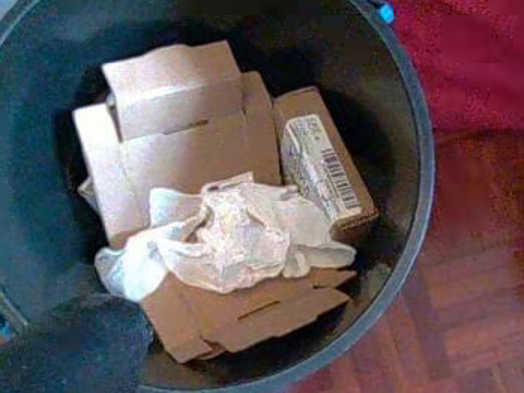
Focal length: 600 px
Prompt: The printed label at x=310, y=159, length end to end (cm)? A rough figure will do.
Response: 9 centimeters

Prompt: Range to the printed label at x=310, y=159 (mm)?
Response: 469 millimeters

